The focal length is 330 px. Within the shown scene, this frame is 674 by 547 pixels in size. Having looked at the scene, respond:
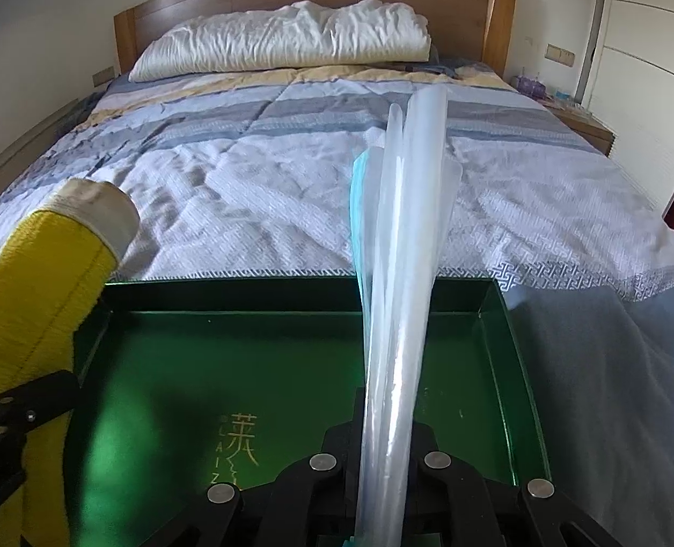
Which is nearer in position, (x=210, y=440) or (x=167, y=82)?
(x=210, y=440)

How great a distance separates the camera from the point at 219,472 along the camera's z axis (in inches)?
5.69

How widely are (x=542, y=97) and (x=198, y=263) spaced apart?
1.592 m

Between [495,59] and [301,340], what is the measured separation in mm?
1512

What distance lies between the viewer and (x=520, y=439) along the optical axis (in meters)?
0.134

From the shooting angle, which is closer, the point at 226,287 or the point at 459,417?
the point at 459,417

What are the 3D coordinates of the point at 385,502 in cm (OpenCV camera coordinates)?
(1.0, 5.1, 6.1)

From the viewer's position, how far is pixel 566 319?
18.9cm

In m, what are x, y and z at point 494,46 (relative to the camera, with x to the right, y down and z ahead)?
(0.628, -1.017, 1.069)

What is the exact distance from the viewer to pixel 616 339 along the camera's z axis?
0.174 meters

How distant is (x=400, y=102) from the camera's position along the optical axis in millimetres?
590

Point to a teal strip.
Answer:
[357, 213]

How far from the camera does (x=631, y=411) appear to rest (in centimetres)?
13.7

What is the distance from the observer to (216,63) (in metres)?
0.883

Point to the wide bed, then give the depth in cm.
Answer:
[316, 186], 32.5 cm

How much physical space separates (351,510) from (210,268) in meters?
0.228

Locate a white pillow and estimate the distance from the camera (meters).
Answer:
(285, 42), 0.830 meters

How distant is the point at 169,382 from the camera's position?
0.602 ft

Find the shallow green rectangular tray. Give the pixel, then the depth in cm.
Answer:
[498, 349], 17.3 cm

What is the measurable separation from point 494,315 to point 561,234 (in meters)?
0.160

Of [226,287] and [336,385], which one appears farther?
[226,287]
